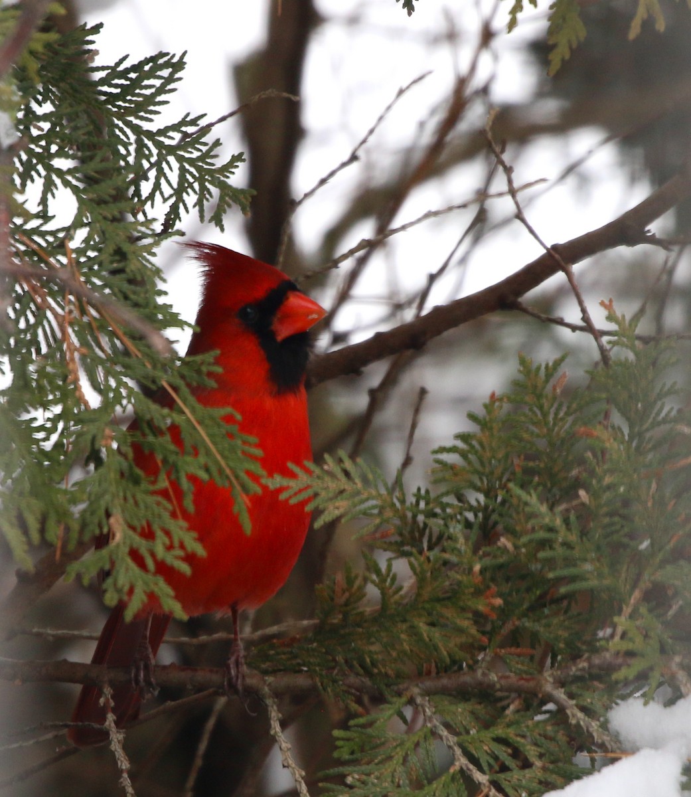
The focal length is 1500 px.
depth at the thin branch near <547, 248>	0.635 m
